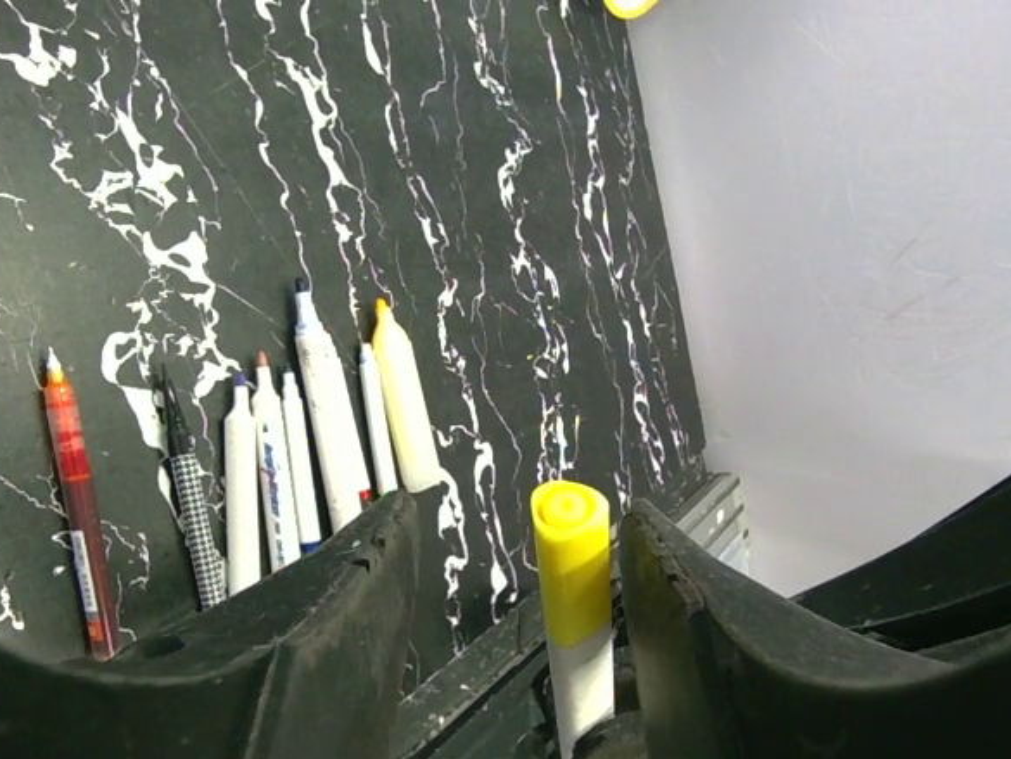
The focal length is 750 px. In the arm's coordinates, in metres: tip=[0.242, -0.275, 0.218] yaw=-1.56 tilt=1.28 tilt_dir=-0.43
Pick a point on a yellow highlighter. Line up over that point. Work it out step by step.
Yellow highlighter: at (569, 510)
Where the gripper would land: (63, 525)
Offset right in the picture ≈ -0.018 m, after correcting for the viewing angle (in raw pixels, the point is right of the landing spot)
Offset up in the picture ≈ -0.002 m
Picture right, in the arm's axes = (cos(yaw), sin(yaw)) = (cos(-1.56), sin(-1.56)) = (0.011, -1.000)
Picture up, in the arm's axes = (-sin(yaw), cos(yaw)) = (1.000, 0.011)
Move = offset right × picture right + offset up × picture up = -0.018 × (0.011, -1.000) + (-0.002) × (1.000, 0.011) = (-0.002, 0.018) m
New position = tip + move = (0.242, -0.275) + (-0.002, 0.018) = (0.240, -0.257) m
Distance to move = √((-0.002)² + 0.018²) = 0.018 m
Already lined up (within 0.02 m)? 0.018 < 0.02, so yes
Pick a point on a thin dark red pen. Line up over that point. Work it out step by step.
Thin dark red pen: at (69, 450)
Where the gripper would land: (63, 525)
Offset right in the picture ≈ -0.003 m
Offset up in the picture ≈ 0.026 m
Picture right, in the arm's axes = (cos(yaw), sin(yaw)) = (cos(-1.56), sin(-1.56)) = (0.011, -1.000)
Picture up, in the arm's axes = (-sin(yaw), cos(yaw)) = (1.000, 0.011)
Move = offset right × picture right + offset up × picture up = -0.003 × (0.011, -1.000) + 0.026 × (1.000, 0.011) = (0.026, 0.003) m
New position = tip + move = (0.242, -0.275) + (0.026, 0.003) = (0.268, -0.272) m
Distance to move = √(0.026² + 0.003²) = 0.026 m
Already lined up (within 0.02 m)? 0.026 ≥ 0.02, so no
